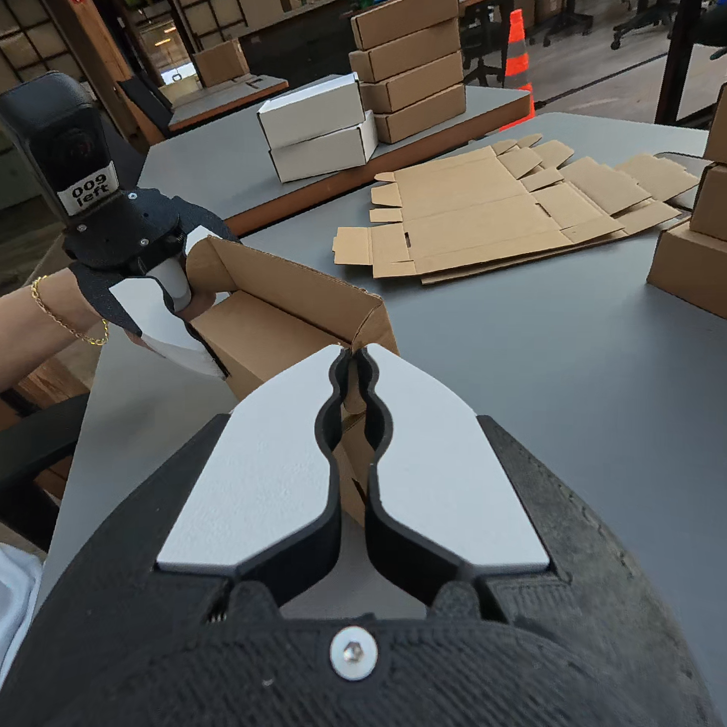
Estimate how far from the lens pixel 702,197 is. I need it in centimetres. 27.5 cm from the camera.
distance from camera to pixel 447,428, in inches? About 3.6 in.
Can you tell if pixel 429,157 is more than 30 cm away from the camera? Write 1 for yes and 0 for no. 1
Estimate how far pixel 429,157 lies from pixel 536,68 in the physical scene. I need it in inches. Straight line: 175.0 in.
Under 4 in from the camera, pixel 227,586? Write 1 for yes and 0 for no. 1
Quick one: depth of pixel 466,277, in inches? Somewhere near 15.6 in.
